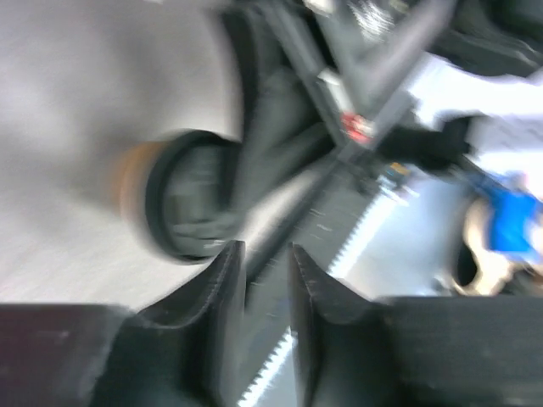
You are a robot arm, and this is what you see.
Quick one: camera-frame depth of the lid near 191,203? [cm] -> Somewhere near 19.9 cm.
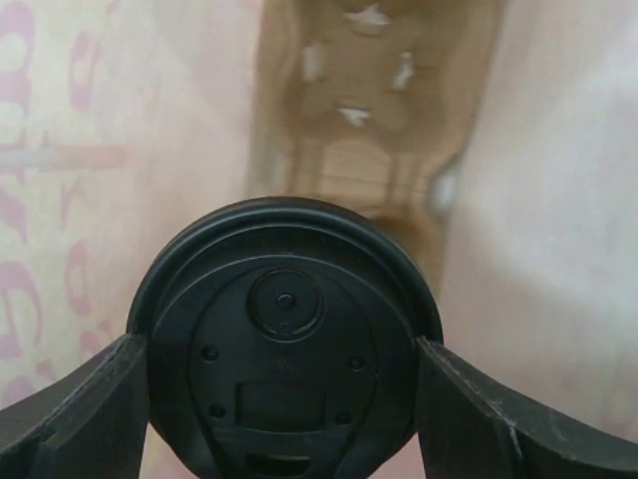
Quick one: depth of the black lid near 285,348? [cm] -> Somewhere near 14.0 cm.
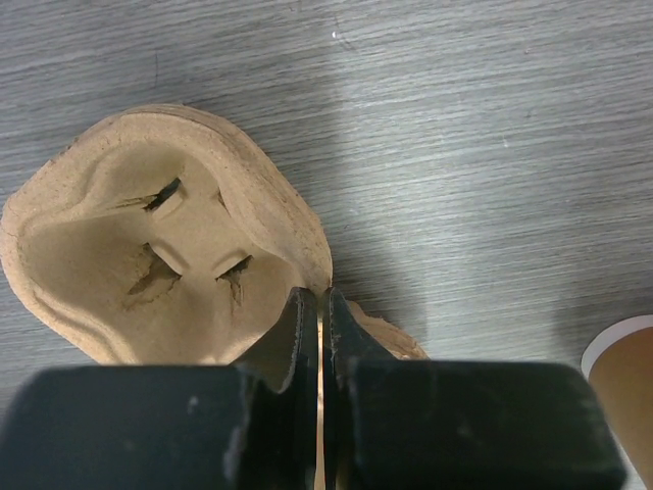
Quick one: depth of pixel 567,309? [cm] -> Somewhere near 22.5 cm.
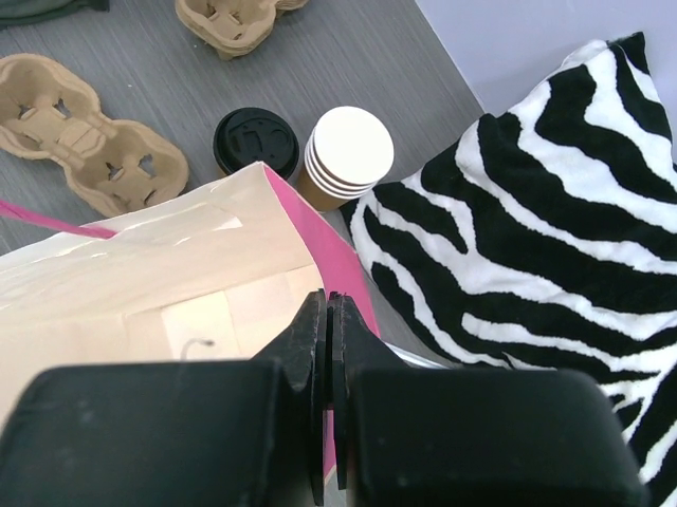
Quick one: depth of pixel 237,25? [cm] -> Somewhere near 54.0 cm.
